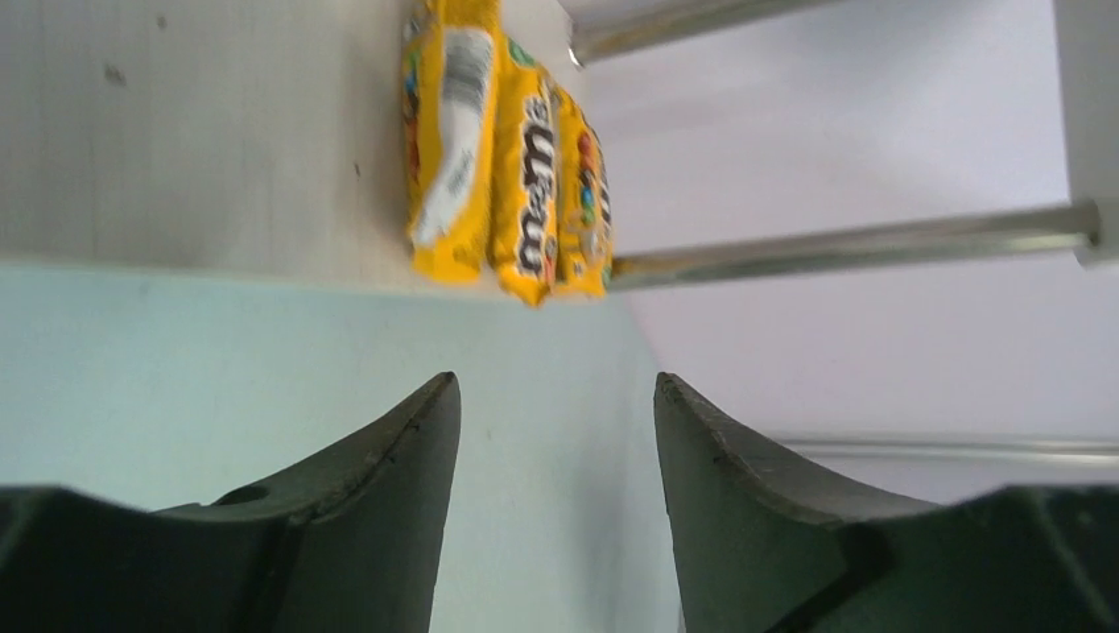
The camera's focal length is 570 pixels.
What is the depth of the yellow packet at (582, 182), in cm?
33.3
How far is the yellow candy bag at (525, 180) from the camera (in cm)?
26.1
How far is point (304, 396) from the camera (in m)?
0.247
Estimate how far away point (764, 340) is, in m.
0.687
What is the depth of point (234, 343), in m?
0.219
